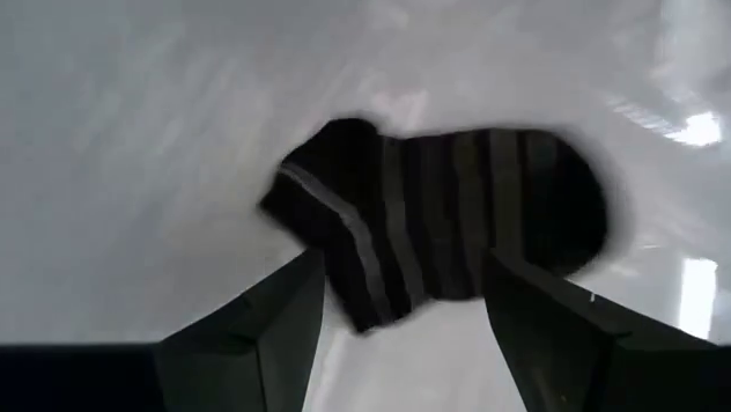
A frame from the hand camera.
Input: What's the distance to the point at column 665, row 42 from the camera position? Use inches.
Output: Roughly 10.5 in from the viewpoint.
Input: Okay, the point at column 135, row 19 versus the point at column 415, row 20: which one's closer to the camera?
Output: Going with the point at column 135, row 19.
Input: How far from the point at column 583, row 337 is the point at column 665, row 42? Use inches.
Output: roughly 12.0 in
